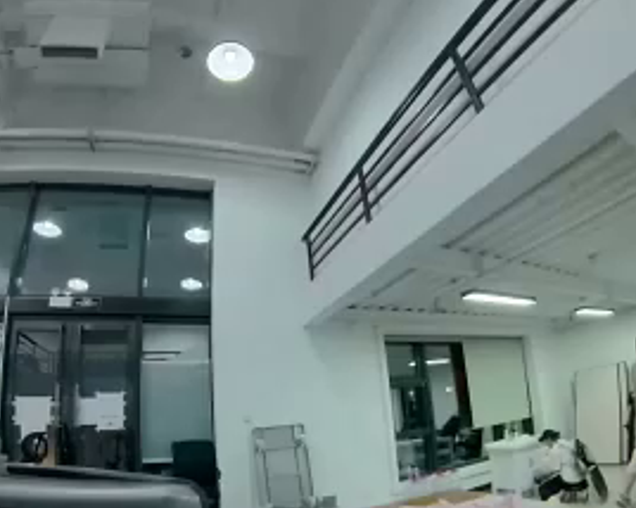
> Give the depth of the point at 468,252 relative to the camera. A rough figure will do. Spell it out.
Three hundred forty-five centimetres
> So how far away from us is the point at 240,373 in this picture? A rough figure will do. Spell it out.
Four hundred three centimetres
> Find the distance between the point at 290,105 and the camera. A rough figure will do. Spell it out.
Five hundred forty-three centimetres
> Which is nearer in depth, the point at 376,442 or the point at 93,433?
The point at 93,433
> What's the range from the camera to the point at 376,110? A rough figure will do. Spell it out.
Three hundred eighty-nine centimetres
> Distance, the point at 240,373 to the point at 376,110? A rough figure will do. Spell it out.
Three hundred thirty-six centimetres
